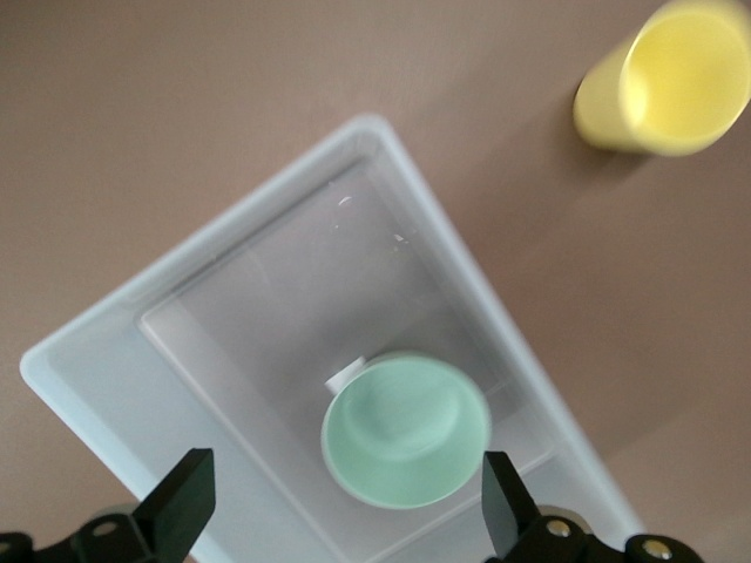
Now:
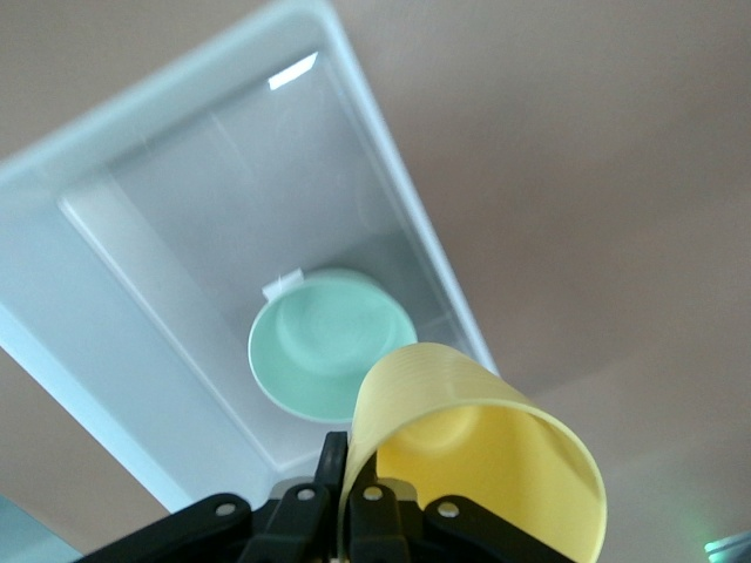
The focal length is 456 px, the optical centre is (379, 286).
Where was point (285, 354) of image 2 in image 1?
[354, 444]
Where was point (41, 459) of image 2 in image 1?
out of view
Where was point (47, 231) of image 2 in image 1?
[129, 350]
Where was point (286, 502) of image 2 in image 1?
on the gripper
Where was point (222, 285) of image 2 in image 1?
[289, 382]
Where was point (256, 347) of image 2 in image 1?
[327, 440]
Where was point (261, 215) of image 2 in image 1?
[321, 309]
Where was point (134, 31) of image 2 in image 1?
[204, 167]
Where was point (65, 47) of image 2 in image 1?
[146, 189]
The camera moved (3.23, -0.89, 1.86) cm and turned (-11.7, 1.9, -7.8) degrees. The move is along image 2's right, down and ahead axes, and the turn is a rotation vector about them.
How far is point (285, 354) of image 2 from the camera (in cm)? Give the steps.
Match in image 1: (354, 444)
Lens distortion: small
Without the rotation = (354, 444) rotated by (11.7, -1.9, 7.8) degrees = (326, 340)
Disparity in x = 326 - 285 = 41 px
Pixels from centre = 326 - 379 = -53 px
Depth = (focal length × move right - pixels from centre × move ahead) / disparity = (456 × 3.23 - (-53) × 1.86) / 41 = (1472.88 - (-98.58)) / 41 = 1571.46 / 41 = 38.3 cm
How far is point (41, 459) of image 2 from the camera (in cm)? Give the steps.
Match in image 1: out of view, so can't triangulate
Estimated depth ≈ 42.2 cm
